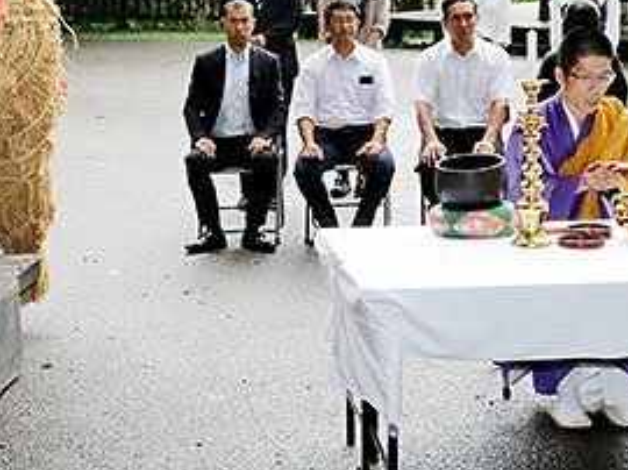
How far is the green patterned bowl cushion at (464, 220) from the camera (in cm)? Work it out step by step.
Opposite edges: (427, 222), (513, 220)
True size ≈ 28.7 cm
Size in pixels = √((513 − 427)² + (222 − 220)²) = 86 px
Focal length ≈ 1500 px
Depth = focal length × true size / size in pixels = 1500 × 28.7 / 86 = 500.6 cm
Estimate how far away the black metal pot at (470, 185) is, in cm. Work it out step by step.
Opposite edges: (434, 182), (507, 182)
True size ≈ 24.0 cm
Size in pixels = 507 − 434 = 73 px
Depth = focal length × true size / size in pixels = 1500 × 24.0 / 73 = 493.2 cm
